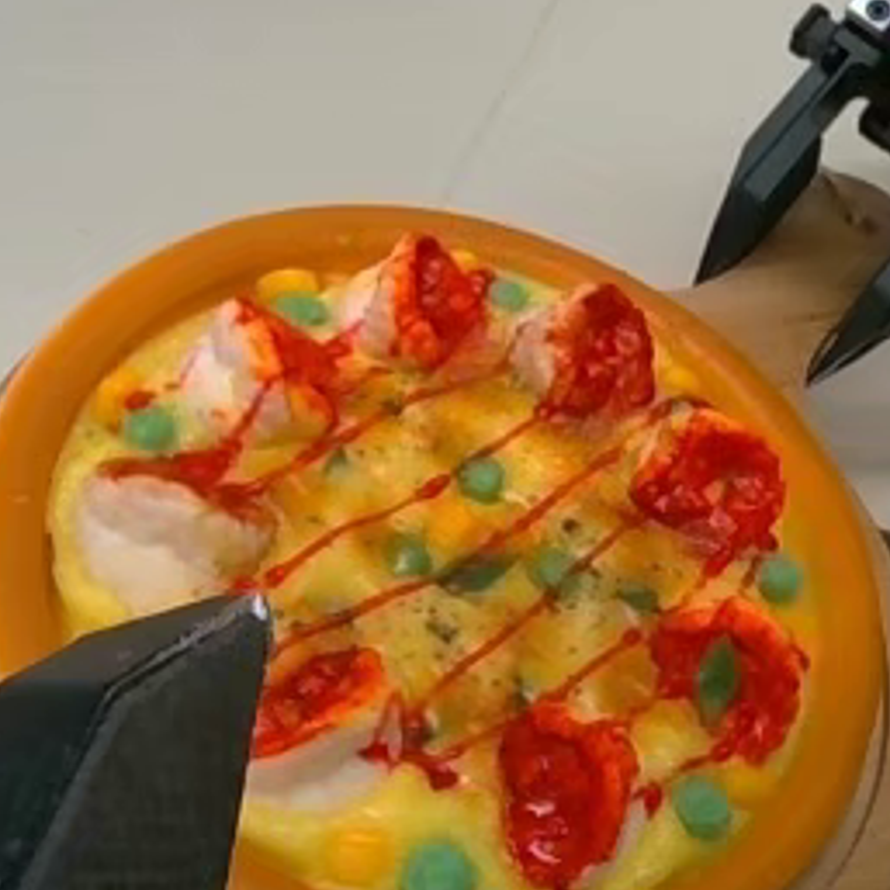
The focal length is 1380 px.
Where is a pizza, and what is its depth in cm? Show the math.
Pixel: (528, 559)
Edge pixels: (227, 300), (700, 875)
Size in the image = sqrt((700 - 227)**2 + (875 - 300)**2) = 745 px
Physical size ~ 13.3 cm
Depth = focal length * physical size / size in the image = 1380 * 13.3 / 745 = 24.6 cm
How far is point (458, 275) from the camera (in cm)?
27.4
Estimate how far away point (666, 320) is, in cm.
28.7
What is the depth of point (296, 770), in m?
0.208
